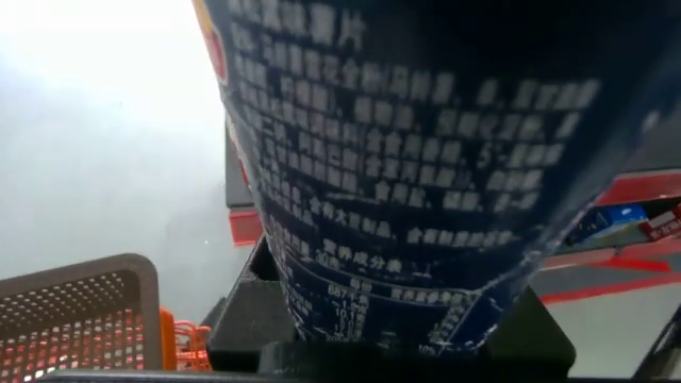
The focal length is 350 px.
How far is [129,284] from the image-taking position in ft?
1.252

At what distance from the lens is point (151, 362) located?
0.340 meters
